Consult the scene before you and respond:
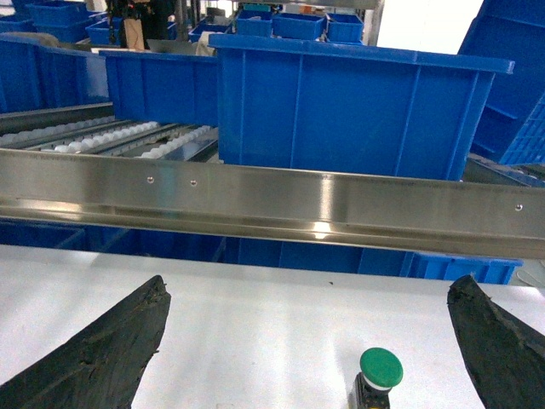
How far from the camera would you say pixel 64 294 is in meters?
0.465

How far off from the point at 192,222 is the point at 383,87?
0.964 feet

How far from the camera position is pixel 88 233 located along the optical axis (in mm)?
1052

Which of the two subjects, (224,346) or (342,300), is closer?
(224,346)

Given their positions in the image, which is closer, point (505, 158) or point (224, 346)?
point (224, 346)

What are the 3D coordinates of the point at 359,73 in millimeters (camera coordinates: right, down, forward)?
(95, -156, 395)

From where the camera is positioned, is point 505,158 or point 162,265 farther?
point 505,158

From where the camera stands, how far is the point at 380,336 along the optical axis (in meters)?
0.427

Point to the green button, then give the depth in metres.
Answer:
(380, 368), 0.297 metres

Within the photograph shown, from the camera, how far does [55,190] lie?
1.497 feet

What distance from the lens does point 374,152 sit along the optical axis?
43.6cm

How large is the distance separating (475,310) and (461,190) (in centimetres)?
37.7

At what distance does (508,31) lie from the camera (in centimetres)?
57.8

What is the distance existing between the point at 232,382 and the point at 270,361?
4.9 centimetres

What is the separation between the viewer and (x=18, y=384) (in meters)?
0.062

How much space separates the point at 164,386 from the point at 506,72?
1.659 feet

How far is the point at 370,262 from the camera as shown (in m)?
0.822

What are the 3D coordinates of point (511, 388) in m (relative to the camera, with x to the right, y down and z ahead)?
(0.053, 0.041, 0.077)
